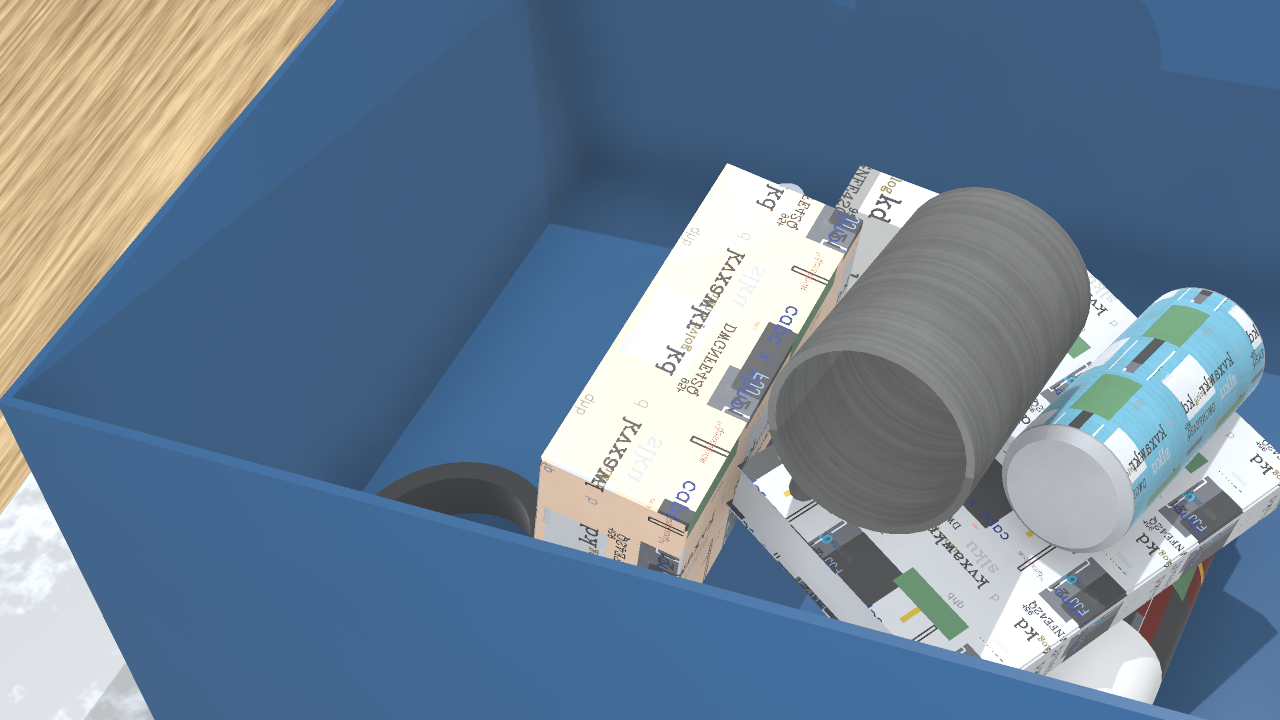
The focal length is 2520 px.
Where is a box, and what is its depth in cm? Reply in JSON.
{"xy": [694, 379], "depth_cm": 94.7}
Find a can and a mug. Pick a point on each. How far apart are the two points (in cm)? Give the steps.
Can: pixel (1133, 420), depth ≈ 92.6 cm
Mug: pixel (953, 325), depth ≈ 85.6 cm
Difference across the image ≈ 8.2 cm
Depth difference = 92.6 - 85.6 = 7.0 cm
Distance = √(difference across the image² + depth difference²) = √(8.2² + 7.0²) = 10.8 cm
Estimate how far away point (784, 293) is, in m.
0.975
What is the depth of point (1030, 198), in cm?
118.3
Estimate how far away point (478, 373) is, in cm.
121.0
